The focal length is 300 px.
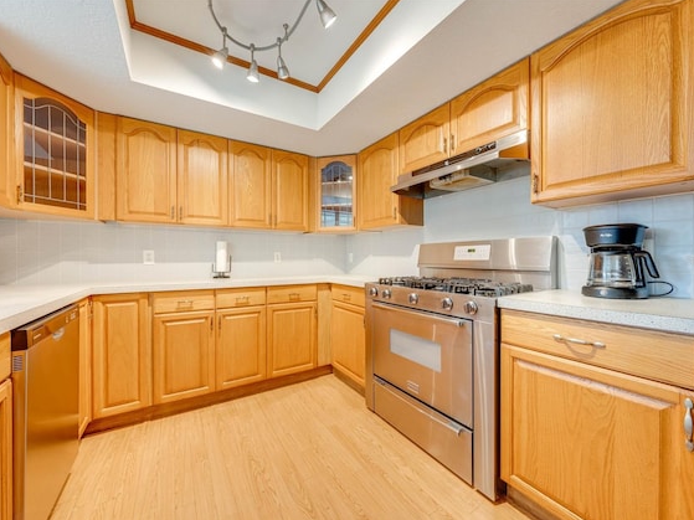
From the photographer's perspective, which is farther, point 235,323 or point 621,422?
point 235,323

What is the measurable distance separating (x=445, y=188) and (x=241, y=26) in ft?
5.39

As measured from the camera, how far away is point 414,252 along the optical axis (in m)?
2.62

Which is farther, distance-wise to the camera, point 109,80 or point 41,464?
point 109,80

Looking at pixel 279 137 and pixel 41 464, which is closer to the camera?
pixel 41 464

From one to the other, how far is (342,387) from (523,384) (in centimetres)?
154

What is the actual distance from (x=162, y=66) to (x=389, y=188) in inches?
67.9

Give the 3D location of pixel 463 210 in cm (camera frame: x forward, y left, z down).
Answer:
(222, -84, -36)

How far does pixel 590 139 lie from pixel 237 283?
2219 mm

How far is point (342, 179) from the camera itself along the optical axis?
2.93 meters

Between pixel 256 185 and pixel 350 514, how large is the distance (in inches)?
92.8

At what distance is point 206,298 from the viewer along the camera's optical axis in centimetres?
214

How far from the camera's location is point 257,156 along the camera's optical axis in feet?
8.61

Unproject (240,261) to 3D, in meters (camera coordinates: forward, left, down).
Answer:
(2.78, 1.03, 0.01)

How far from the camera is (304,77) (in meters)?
2.18

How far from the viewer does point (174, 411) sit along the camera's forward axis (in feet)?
6.76

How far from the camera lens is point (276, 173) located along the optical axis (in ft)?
8.93

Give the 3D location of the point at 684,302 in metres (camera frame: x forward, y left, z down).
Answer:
(1.22, -1.30, 0.16)

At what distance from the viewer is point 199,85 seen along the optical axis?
1.86 meters

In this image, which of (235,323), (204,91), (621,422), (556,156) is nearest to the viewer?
(621,422)

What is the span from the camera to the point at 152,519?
1208mm

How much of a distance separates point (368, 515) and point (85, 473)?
143 centimetres

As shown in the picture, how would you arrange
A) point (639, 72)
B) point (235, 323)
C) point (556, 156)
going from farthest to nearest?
point (235, 323)
point (556, 156)
point (639, 72)
